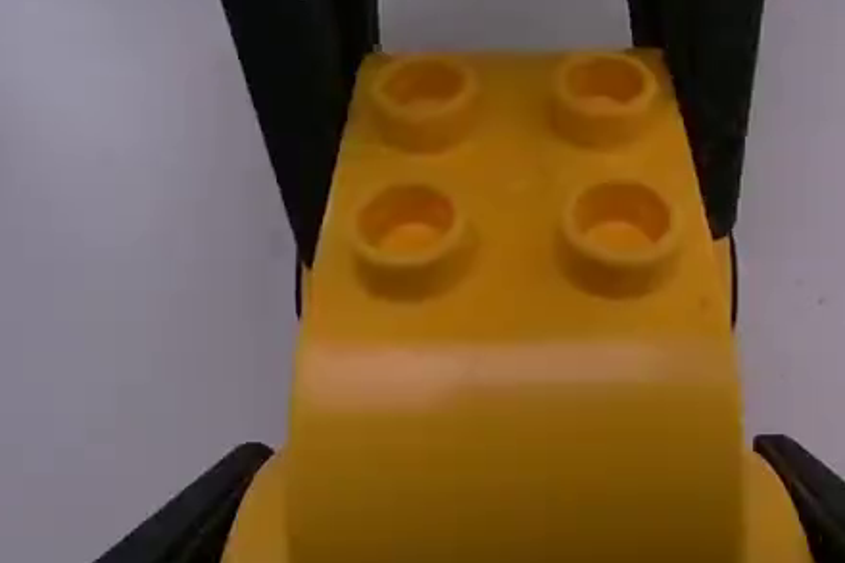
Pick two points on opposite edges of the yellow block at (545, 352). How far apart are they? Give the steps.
Physical size ≈ 3.2 cm
Opposite edges: (298, 352), (732, 352)
Apparent size = 732 - 298 = 434 px
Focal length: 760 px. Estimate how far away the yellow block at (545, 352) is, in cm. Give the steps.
Distance = focal length · physical size / apparent size = 760 · 3.2 / 434 = 5.6 cm
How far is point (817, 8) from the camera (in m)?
0.19
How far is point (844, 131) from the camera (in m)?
0.16
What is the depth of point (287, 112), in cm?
7.1
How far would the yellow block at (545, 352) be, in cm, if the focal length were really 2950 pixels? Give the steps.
Distance = focal length · physical size / apparent size = 2950 · 3.2 / 434 = 21.8 cm
